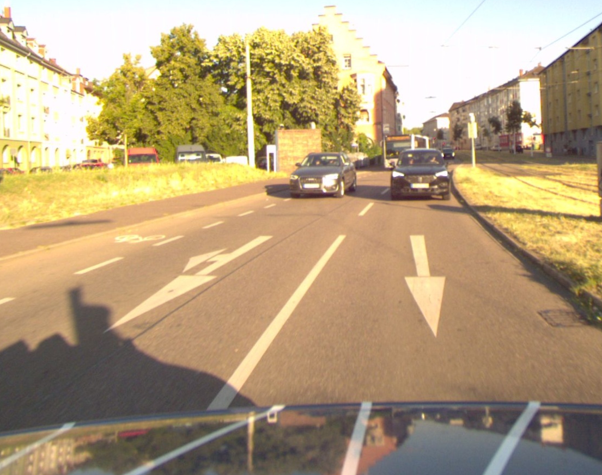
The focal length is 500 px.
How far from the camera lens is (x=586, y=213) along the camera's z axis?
11.8m

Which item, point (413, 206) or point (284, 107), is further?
point (284, 107)

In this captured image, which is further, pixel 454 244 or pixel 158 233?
pixel 158 233

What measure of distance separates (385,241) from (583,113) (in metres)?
63.8

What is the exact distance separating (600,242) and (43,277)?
833 centimetres

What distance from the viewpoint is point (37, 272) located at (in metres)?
7.97

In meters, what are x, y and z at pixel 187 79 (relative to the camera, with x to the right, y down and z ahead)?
(-11.64, -16.70, 52.27)

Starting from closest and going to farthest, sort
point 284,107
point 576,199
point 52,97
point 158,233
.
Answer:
point 158,233 < point 576,199 < point 284,107 < point 52,97

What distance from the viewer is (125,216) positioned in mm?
13429

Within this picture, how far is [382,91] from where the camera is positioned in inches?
2402

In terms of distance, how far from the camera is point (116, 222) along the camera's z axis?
495 inches

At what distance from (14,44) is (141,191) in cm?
4673

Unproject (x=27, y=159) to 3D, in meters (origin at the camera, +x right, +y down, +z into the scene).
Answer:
(-29.24, -8.90, 58.04)

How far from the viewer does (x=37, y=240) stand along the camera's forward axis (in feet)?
33.5

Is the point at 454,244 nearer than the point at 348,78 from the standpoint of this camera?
Yes

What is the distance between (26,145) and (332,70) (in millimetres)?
34446

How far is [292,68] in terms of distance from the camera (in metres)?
49.2

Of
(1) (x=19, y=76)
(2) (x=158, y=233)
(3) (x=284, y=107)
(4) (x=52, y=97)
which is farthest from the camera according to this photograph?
(4) (x=52, y=97)

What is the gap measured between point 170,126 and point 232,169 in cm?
2464

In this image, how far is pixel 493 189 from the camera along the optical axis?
737 inches

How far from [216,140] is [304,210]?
37.9m

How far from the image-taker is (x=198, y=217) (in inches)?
535

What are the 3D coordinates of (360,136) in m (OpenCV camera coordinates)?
(6.85, -11.26, 53.82)
